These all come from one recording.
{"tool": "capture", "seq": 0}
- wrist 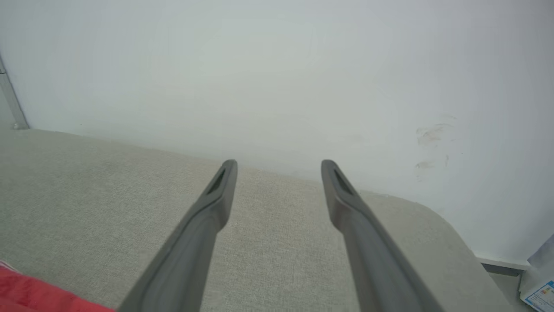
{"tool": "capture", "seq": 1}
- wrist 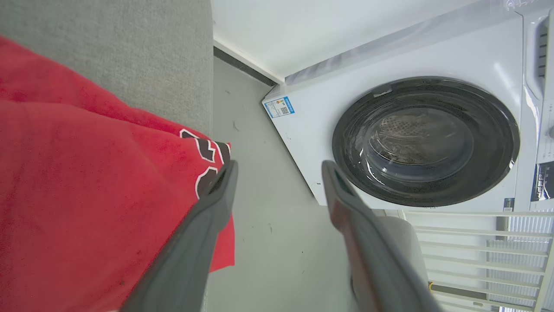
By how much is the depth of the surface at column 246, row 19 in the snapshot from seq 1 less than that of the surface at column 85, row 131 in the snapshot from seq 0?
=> 16.6 cm.
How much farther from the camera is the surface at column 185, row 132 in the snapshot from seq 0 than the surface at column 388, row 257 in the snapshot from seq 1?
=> 59.6 cm.
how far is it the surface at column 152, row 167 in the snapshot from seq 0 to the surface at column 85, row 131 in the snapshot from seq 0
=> Roughly 52.6 cm.
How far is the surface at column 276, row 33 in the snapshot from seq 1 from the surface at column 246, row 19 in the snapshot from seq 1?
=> Roughly 9.0 cm.
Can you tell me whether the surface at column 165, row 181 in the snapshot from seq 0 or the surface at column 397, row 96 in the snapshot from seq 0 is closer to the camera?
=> The surface at column 165, row 181 in the snapshot from seq 0.
